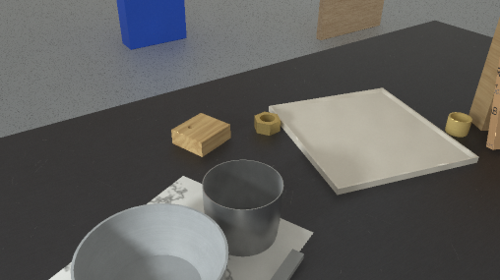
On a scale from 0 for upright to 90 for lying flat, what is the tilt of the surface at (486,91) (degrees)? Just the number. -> 0
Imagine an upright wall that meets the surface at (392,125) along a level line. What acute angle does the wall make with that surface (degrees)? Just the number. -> 90
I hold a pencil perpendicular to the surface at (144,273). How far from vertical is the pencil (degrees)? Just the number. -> 0
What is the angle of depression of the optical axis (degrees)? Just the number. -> 32
